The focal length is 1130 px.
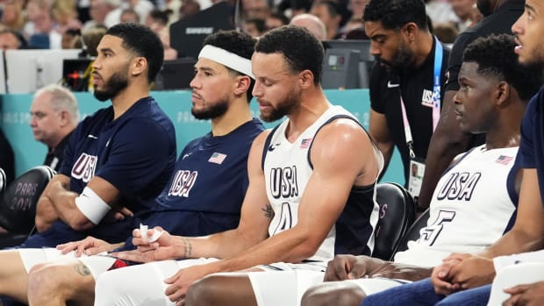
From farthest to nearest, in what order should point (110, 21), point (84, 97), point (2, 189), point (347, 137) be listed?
point (110, 21)
point (84, 97)
point (2, 189)
point (347, 137)

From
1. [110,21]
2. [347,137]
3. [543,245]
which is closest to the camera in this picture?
[543,245]

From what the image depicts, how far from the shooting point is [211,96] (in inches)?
230

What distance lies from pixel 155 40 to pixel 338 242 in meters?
2.11

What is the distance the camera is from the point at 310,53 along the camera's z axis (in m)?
5.27

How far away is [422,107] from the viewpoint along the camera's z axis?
614cm

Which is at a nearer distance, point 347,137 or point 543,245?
point 543,245

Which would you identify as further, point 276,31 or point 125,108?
point 125,108

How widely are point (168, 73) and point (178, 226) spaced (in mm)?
3537

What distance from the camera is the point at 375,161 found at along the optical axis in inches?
197

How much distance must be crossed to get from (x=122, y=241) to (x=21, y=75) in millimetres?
4779

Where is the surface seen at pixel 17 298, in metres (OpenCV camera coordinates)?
(-1.32, 0.75, 5.84)

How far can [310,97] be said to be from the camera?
523 cm

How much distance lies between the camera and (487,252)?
13.2ft

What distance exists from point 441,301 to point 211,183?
7.18 feet

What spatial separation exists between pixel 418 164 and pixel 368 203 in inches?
36.0

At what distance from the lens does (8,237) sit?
7.41 metres

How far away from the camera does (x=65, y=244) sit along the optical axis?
607 cm

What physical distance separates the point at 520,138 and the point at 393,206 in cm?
113

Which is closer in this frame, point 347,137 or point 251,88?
point 347,137

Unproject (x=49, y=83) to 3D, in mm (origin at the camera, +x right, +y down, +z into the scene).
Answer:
(-2101, -655, 10680)

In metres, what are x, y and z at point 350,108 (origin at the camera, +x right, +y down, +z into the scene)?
(0.52, -0.30, 7.52)

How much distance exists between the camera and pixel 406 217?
5223 mm
